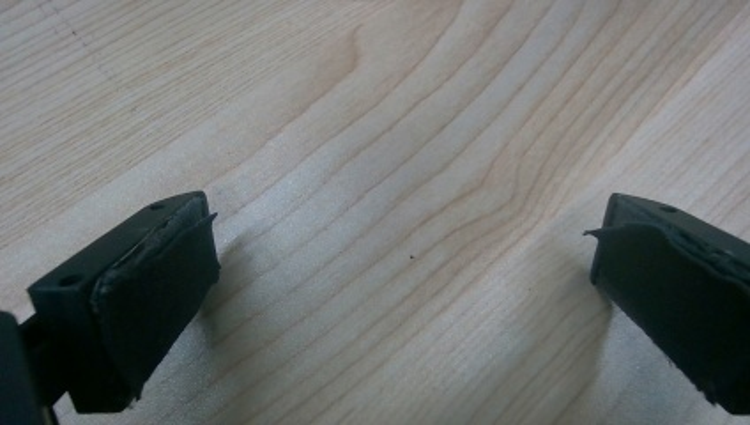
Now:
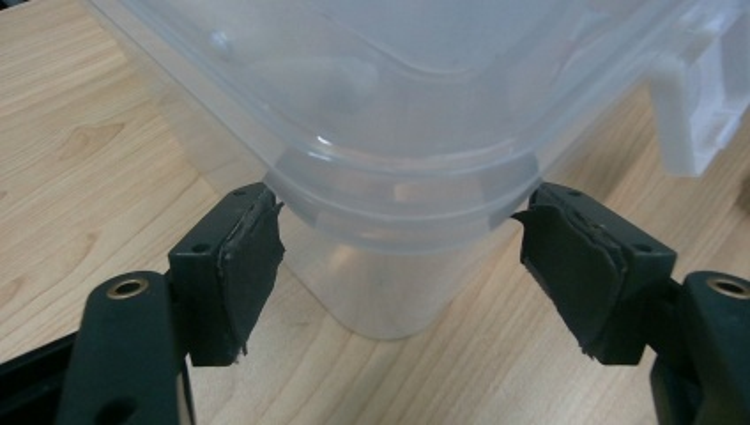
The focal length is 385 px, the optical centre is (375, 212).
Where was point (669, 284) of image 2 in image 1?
on the gripper
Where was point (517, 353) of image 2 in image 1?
[709, 53]
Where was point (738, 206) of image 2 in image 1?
out of view
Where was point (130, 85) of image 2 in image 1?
out of view
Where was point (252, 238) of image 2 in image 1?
on the gripper
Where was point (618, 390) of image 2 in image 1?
out of view
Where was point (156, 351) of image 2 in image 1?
on the gripper
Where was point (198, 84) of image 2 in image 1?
out of view
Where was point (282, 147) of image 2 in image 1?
out of view
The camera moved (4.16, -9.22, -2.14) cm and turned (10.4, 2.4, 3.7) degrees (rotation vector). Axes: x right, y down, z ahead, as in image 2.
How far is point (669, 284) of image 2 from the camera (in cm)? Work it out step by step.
In image 1: it moves with the camera, so can't triangulate
Depth by eye ≈ 7.1 cm
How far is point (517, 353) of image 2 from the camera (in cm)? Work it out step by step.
In image 1: (709, 53)
Lens distortion: small
With the camera's turn undone = (709, 53) rotated by (-10.4, -2.4, -3.7) degrees = (656, 115)
Parallax in y = 115 − 353 = -238 px
Pixels from centre = 115 − 212 = -97 px
Depth = (focal length × move down − pixels from centre × move ahead) / parallax = (385 × (-9.22) − (-97) × (-2.14)) / (-238) = (-3549.7 − 207.58) / (-238) = -3757.28 / (-238) = 15.8 cm
